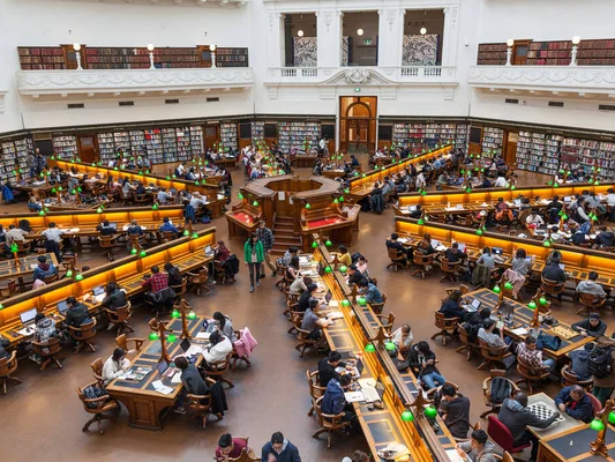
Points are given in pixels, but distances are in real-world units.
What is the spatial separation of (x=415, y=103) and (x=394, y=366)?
19.9 metres

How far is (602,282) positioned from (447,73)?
52.8 feet

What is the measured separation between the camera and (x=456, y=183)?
57.9 feet

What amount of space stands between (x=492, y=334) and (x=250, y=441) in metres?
4.04

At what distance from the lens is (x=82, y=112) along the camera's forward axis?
73.4ft

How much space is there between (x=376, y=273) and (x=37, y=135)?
1670cm

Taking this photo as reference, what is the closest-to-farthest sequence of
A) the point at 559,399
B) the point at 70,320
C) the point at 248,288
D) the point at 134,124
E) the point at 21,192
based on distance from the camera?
the point at 559,399, the point at 70,320, the point at 248,288, the point at 21,192, the point at 134,124

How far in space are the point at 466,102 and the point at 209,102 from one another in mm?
12549

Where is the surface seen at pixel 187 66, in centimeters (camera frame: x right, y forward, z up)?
(-575, 2417, 788)

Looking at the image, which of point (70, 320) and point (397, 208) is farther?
point (397, 208)

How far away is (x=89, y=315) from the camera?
9040mm

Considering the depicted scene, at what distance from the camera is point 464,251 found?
1165cm

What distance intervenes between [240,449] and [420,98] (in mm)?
21716

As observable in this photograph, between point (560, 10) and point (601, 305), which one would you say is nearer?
point (601, 305)

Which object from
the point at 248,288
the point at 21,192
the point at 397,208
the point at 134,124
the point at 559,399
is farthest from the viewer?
the point at 134,124

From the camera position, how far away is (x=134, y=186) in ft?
56.5

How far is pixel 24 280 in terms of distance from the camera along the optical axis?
39.6 feet

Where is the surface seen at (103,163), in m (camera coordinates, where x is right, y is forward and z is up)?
(-9.32, 23.01, 3.08)

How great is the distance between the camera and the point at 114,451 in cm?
672

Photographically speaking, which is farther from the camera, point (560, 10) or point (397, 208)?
point (560, 10)

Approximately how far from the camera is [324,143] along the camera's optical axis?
82.1 ft

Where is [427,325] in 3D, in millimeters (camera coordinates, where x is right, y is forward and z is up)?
(2341, 9873, -1834)

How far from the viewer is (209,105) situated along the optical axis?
25.3 meters
